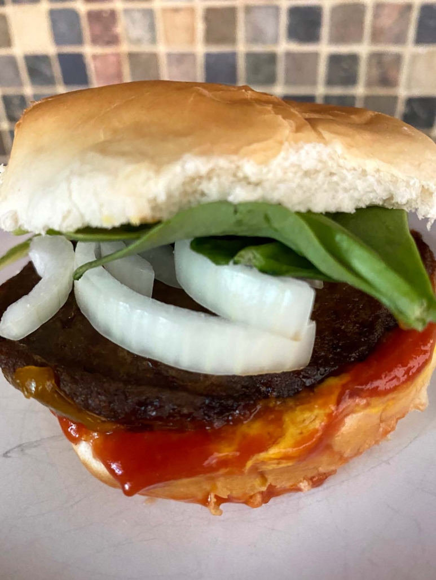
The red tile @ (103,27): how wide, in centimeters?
Close to 2 centimeters.
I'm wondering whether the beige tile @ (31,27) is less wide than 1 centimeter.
no
